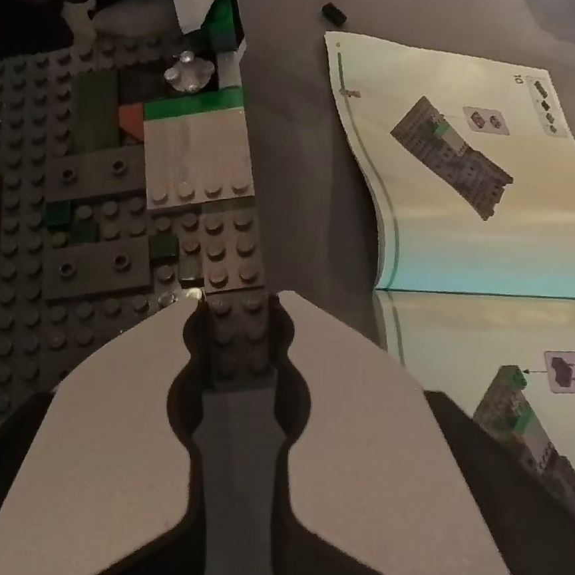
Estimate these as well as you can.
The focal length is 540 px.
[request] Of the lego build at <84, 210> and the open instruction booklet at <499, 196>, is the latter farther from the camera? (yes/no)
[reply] Yes.
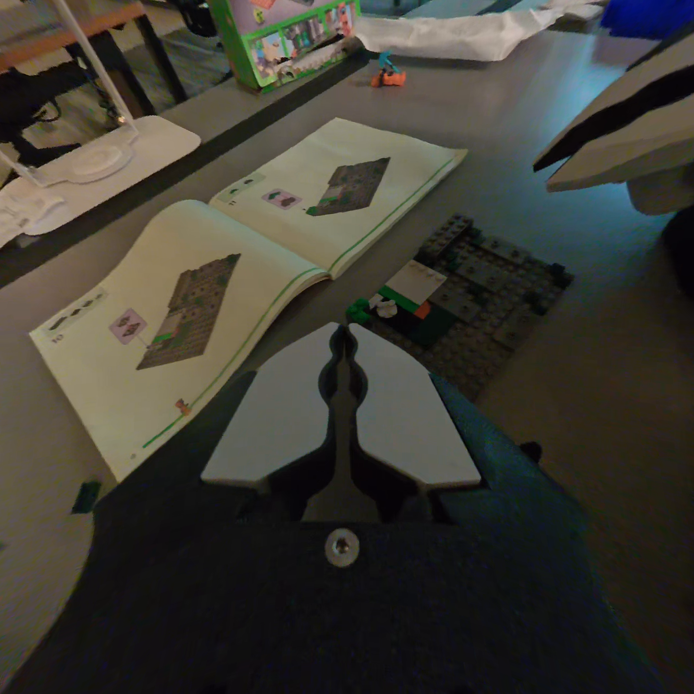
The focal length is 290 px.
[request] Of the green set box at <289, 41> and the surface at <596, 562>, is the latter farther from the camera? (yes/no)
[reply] No.
